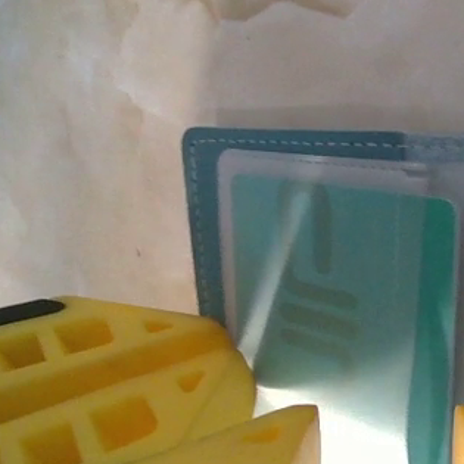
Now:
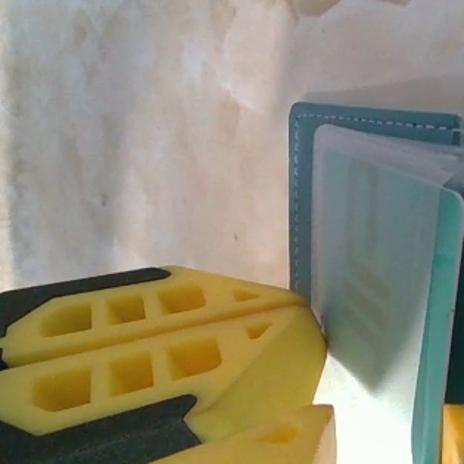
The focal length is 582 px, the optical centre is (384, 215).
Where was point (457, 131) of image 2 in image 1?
[403, 147]
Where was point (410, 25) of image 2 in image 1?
[349, 39]
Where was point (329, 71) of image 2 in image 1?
[254, 80]
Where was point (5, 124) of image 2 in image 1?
out of view
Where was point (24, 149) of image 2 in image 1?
out of view
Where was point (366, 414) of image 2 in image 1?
hidden
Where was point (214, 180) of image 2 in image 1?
[109, 192]
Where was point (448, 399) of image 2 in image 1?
moved
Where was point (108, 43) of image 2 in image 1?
out of view
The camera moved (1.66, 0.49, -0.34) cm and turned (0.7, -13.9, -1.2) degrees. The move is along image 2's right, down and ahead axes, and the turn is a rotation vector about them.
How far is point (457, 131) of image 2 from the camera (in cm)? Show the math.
In image 1: (403, 147)
Lens distortion: small
Corrected for the turn = (403, 147) rotated by (-0.7, 13.9, 1.2) degrees = (550, 154)
Shift in x = 550 - 457 = 93 px
Pixels from centre = 550 - 384 = 166 px
Depth = (focal length * move right - pixels from centre * move ahead) / shift = (582 * 1.66 - 166 * (-0.34)) / 93 = (966.12 - (-56.44)) / 93 = 1022.56 / 93 = 11.0 cm
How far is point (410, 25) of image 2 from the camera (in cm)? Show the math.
In image 1: (349, 39)
Lens distortion: small
Corrected for the turn = (349, 39) rotated by (-0.7, 13.9, 1.2) degrees = (495, 45)
Shift in x = 495 - 410 = 85 px
Pixels from centre = 495 - 384 = 111 px
Depth = (focal length * move right - pixels from centre * move ahead) / shift = (582 * 1.66 - 111 * (-0.34)) / 85 = (966.12 - (-37.74)) / 85 = 1003.86 / 85 = 11.8 cm
